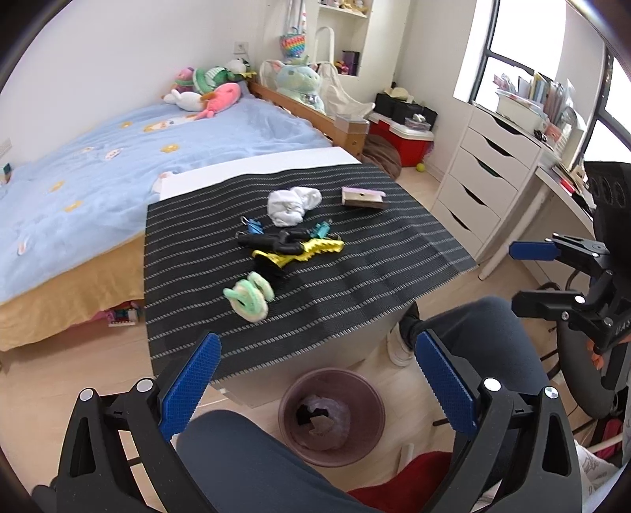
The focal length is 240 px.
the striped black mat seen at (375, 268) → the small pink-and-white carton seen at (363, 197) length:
0.128 m
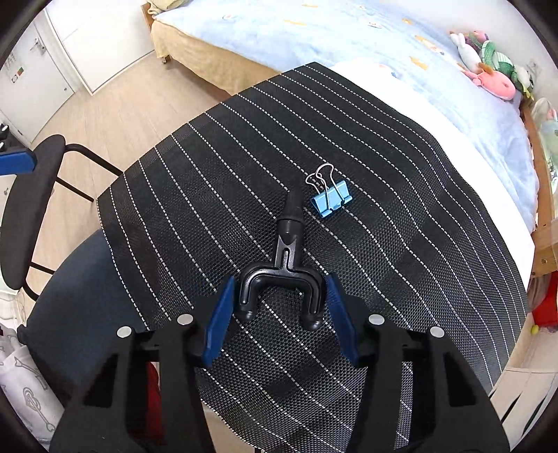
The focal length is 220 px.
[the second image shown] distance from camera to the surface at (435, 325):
0.116 m
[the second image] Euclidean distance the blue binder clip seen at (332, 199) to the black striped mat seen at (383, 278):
0.064 m
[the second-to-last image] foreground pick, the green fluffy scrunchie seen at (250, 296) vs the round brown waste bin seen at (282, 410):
the green fluffy scrunchie
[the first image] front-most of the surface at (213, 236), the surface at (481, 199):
the surface at (213, 236)
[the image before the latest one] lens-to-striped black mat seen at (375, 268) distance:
0.280 m
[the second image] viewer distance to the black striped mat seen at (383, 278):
0.129 m
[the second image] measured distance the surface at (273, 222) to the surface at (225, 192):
0.042 m
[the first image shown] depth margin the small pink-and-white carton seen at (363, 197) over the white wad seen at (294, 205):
0.059 m
